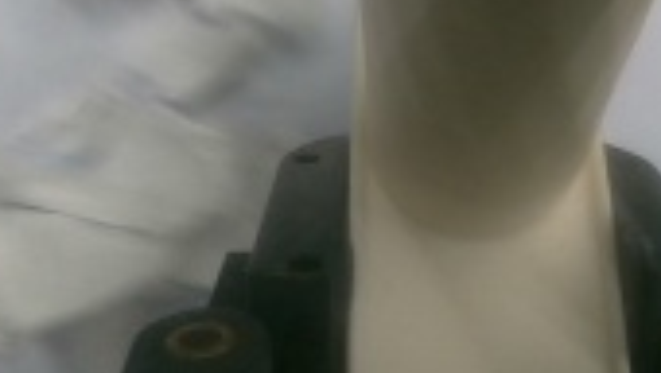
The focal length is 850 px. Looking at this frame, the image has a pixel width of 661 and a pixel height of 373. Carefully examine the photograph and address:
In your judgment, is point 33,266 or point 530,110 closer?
point 530,110

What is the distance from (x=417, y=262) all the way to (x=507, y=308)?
0.035 feet

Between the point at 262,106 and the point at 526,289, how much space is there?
9.7cm

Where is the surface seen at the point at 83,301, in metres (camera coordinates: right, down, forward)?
(-0.040, 0.019, 0.143)

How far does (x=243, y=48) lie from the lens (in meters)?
0.178

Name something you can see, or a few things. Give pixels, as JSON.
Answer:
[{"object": "brush handle", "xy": [484, 13]}]

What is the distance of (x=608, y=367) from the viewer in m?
0.081

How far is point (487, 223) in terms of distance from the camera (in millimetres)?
91

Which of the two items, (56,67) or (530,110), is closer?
(530,110)

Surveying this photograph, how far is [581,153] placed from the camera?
91 millimetres

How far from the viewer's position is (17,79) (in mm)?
156

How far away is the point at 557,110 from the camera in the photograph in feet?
0.266

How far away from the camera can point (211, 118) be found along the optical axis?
16.7 cm

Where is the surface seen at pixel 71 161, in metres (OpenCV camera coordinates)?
(-0.045, -0.005, 0.153)

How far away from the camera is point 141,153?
0.158m

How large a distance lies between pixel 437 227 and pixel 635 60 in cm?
15.5

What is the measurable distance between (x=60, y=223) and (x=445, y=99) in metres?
0.088
